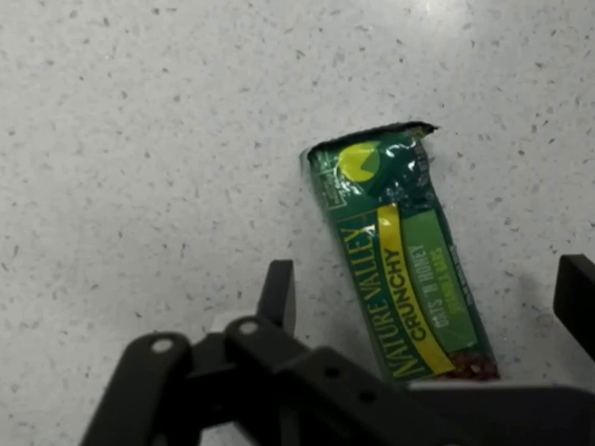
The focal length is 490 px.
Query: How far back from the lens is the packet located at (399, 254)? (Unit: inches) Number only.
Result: 6.6
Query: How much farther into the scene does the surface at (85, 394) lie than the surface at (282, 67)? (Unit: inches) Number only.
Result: 1.2
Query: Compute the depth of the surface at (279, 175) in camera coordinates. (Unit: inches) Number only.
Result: 7.6
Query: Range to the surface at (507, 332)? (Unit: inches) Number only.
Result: 7.6
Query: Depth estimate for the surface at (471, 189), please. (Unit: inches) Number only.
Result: 7.3
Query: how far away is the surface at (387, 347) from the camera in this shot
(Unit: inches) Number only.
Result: 6.9
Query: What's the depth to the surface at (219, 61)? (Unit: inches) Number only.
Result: 7.5
